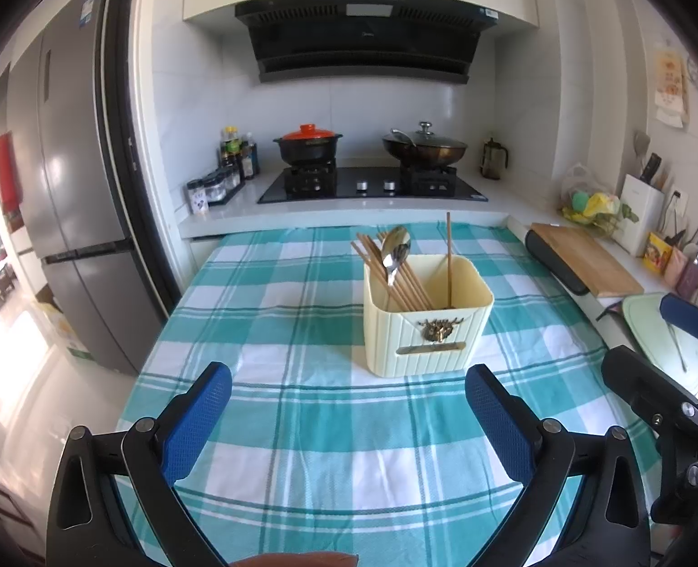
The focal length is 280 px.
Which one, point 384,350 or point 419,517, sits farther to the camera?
point 384,350

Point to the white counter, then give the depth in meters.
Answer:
(340, 212), 0.747 meters

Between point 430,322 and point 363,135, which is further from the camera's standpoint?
point 363,135

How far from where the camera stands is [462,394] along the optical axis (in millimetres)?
345

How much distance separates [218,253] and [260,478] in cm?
58.2

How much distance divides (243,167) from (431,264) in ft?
3.24

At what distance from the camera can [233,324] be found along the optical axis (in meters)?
0.47

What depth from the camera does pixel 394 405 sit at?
34.0cm

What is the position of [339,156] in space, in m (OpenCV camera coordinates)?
(-0.043, -0.577, 1.183)

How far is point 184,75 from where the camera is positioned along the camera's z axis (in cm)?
62.3

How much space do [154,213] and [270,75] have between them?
727 mm

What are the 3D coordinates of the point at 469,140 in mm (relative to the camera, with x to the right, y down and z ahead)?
(573, -681, 1115)

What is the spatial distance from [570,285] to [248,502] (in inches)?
27.30

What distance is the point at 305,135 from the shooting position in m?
0.85

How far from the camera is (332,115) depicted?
1068mm

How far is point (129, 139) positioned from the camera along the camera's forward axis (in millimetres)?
499

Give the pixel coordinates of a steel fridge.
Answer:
(73, 203)

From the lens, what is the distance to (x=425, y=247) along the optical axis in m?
0.68
